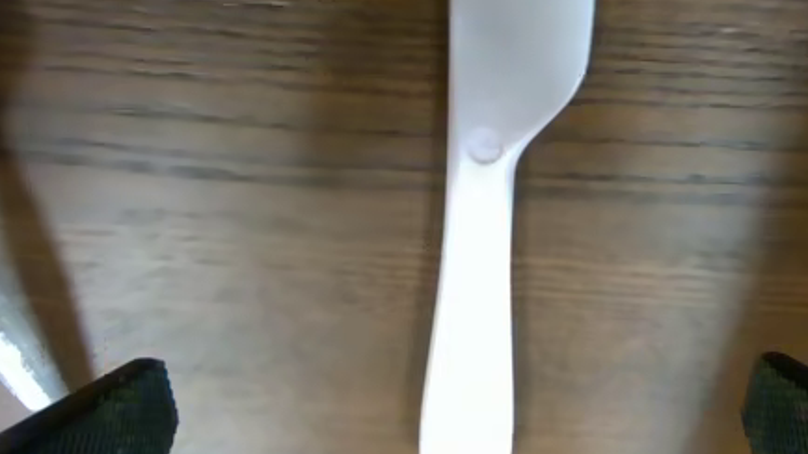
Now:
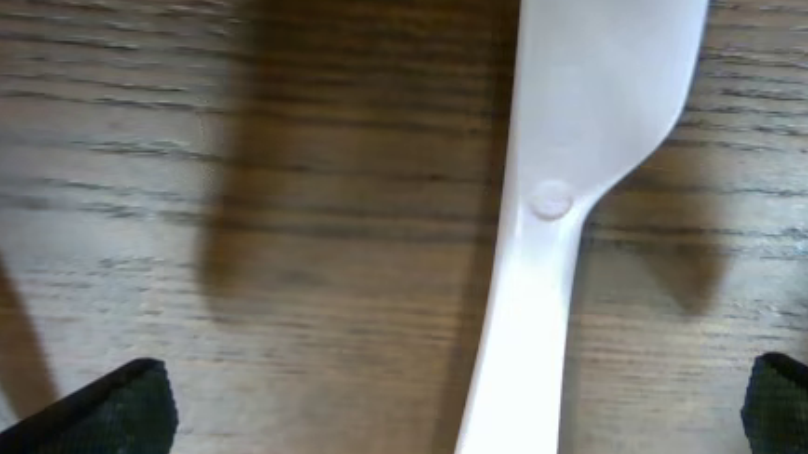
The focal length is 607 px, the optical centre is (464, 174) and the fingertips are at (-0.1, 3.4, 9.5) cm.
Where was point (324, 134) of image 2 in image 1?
[302, 97]
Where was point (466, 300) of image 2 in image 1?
[425, 243]
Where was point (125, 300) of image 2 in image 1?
[142, 246]
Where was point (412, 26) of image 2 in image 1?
[368, 7]
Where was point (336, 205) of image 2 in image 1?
[313, 158]
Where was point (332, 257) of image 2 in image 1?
[312, 205]
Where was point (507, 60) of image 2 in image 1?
[443, 34]
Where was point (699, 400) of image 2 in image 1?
[636, 339]
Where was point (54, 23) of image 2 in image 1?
[90, 9]
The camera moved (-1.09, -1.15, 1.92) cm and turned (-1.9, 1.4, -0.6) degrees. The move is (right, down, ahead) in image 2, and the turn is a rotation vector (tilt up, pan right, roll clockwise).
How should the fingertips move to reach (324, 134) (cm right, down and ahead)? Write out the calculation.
In image 1: (302, 97)
Lens distortion: small
Without the rotation = (302, 97) rotated by (1.9, -1.4, 0.6) degrees = (286, 74)
Parallax in y = 74 - 134 = -60 px
Pixels from centre = 74 - 174 = -100 px
Depth = (focal length · move down - pixels from centre · move ahead) / parallax = (607 · (-1.15) - (-100) · 1.92) / (-60) = (-698.05 - (-192)) / (-60) = -506.05 / (-60) = 8.4 cm
Right of the camera = (x - centre x) · depth / focal length = (324 - 464) · 8.4 / 607 = -1.9 cm
Down from the camera = (y - centre y) · depth / focal length = (134 - 174) · 8.4 / 607 = -0.6 cm
Offset = (right, down, depth) - fingertips = (-1.9, -0.6, 8.4) - (-0.1, 3.4, 9.5) = (-1.8, -4.0, -1.1) cm
Between the fingers? no
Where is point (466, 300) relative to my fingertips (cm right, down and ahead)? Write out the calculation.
In image 1: (425, 243)
Lens distortion: small
Without the rotation = (425, 243) rotated by (1.9, -1.4, 0.6) degrees = (410, 222)
Parallax in y = 222 - 300 = -78 px
Pixels from centre = 222 - 174 = 48 px
Depth = (focal length · move down - pixels from centre · move ahead) / parallax = (607 · (-1.15) - 48 · 1.92) / (-78) = (-698.05 - 92.16) / (-78) = -790.21 / (-78) = 10.1 cm
Right of the camera = (x - centre x) · depth / focal length = (466 - 464) · 10.1 / 607 = 0.0 cm
Down from the camera = (y - centre y) · depth / focal length = (300 - 174) · 10.1 / 607 = 2.1 cm
Offset = (right, down, depth) - fingertips = (0.0, 2.1, 10.1) - (-0.1, 3.4, 9.5) = (0.1, -1.3, 0.6) cm
Between the fingers? maybe
